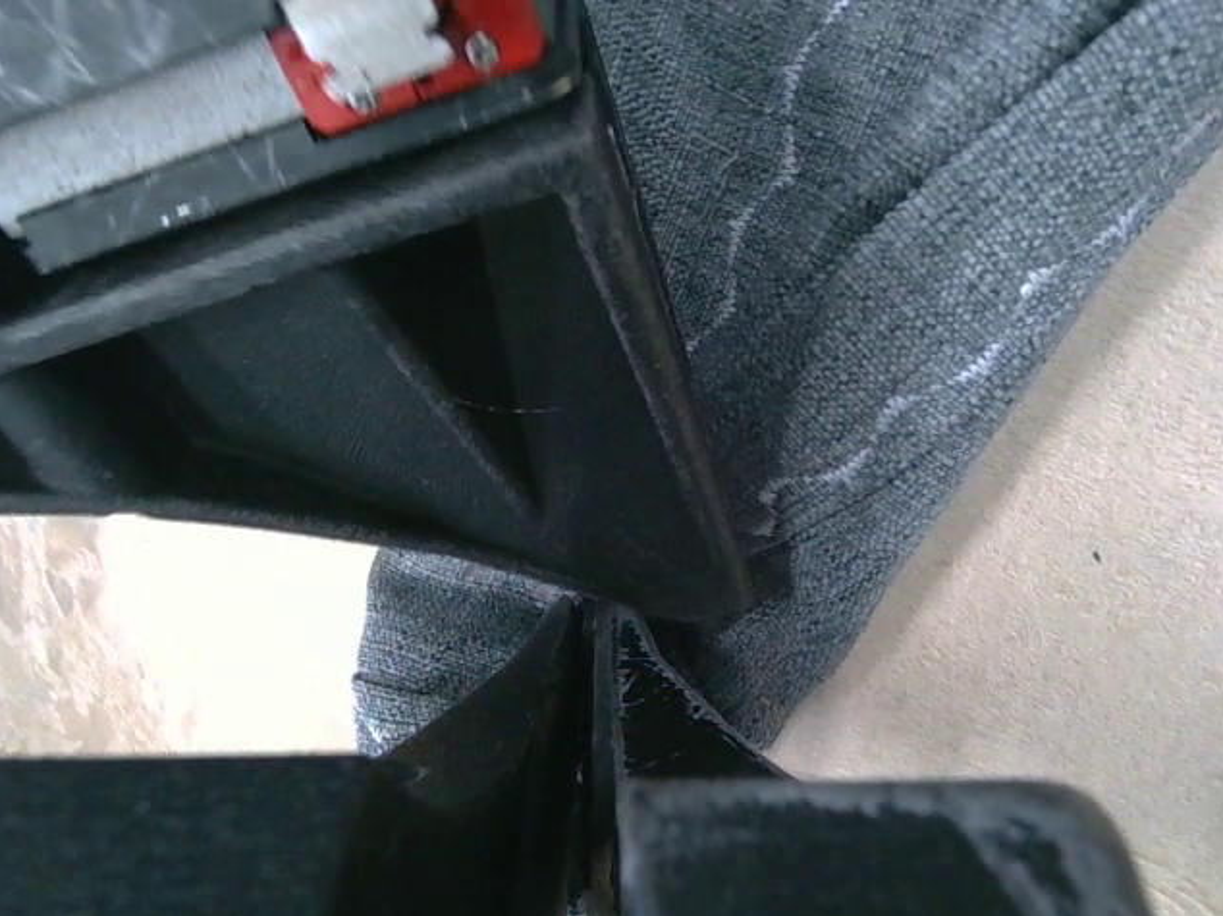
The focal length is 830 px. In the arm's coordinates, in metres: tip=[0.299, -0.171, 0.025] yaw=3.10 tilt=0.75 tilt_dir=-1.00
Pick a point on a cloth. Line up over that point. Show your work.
Cloth: pixel (909, 155)
Going straight down, the gripper lands at: (636, 584)
Offset right in the image ≈ 0.048 m
Offset up in the image ≈ 0.074 m
Image right, in the arm's axes = (cos(yaw), sin(yaw)) = (cos(3.10), sin(3.10)) = (-0.999, 0.042)
Image up, in the arm's axes = (-sin(yaw), cos(yaw)) = (-0.042, -0.999)
Move = offset right · image right + offset up · image up = 0.048 · (-0.999, 0.042) + 0.074 · (-0.042, -0.999) = (-0.051, -0.072) m
Goal = tip + move = (0.299, -0.171) + (-0.051, -0.072) = (0.248, -0.243) m
Distance to move = √((-0.051)² + (-0.072)²) = 0.088 m
Lined up to begin with (within 0.02 m)? 0.088 ≥ 0.02, so no
